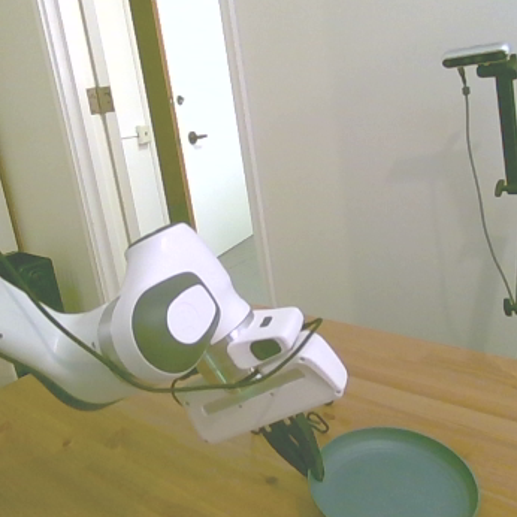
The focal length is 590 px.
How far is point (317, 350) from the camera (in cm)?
62.2
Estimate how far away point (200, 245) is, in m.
0.62
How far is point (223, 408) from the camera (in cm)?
67.5
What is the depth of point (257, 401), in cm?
65.8
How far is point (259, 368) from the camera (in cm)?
64.2
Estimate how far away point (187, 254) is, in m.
0.60
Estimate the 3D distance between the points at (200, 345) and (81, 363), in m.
0.12
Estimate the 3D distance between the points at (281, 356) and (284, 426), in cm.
10.5
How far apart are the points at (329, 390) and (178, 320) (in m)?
0.19
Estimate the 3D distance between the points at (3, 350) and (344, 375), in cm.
33.9
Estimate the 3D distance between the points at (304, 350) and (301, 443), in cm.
13.3
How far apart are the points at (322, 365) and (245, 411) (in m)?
0.12
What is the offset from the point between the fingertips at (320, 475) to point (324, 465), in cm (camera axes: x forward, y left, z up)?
0.0, -0.5, 1.3
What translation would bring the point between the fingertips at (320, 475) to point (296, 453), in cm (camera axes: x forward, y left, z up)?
-1.7, 2.9, 3.3
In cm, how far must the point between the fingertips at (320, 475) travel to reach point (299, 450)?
5.0
